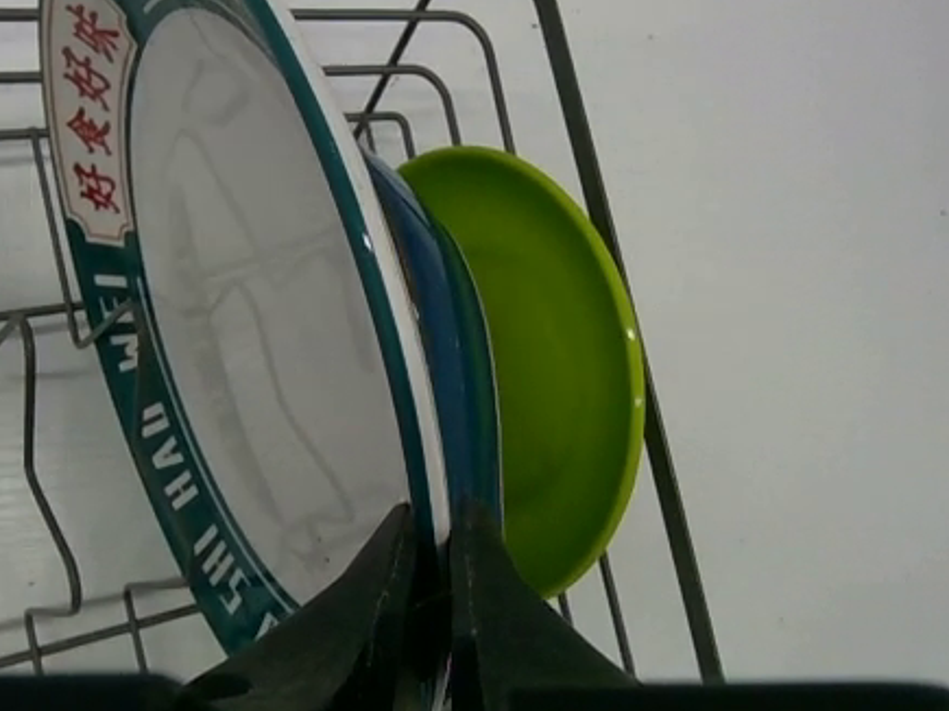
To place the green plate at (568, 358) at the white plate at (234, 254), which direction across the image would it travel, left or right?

left

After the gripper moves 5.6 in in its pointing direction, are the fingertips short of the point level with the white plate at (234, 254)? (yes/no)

No.

